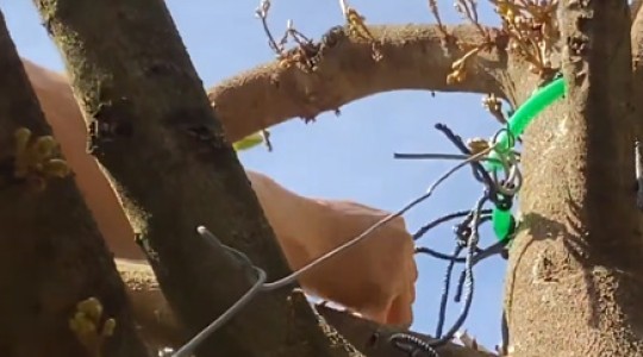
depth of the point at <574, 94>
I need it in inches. 41.1 inches
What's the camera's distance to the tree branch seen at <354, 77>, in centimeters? 138.9 centimeters
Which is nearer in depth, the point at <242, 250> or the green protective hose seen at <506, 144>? the point at <242, 250>
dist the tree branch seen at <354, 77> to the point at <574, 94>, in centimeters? 36.7 centimeters
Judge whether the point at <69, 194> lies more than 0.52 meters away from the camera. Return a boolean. true
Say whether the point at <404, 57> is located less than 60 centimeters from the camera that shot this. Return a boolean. false
